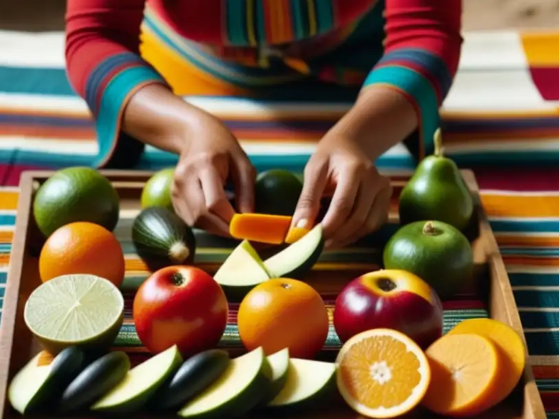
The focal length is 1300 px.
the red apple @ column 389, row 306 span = 88 millimetres
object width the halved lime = 82 millimetres
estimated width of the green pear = 85 millimetres
